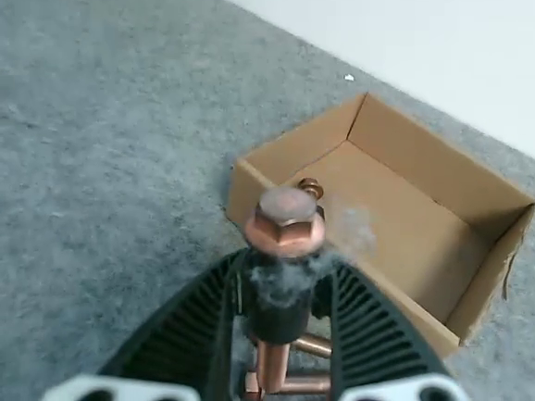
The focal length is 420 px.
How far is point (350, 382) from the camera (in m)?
0.08
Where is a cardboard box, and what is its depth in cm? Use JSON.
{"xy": [449, 222], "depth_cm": 32.9}
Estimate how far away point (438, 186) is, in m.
0.33
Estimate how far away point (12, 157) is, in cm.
26.5
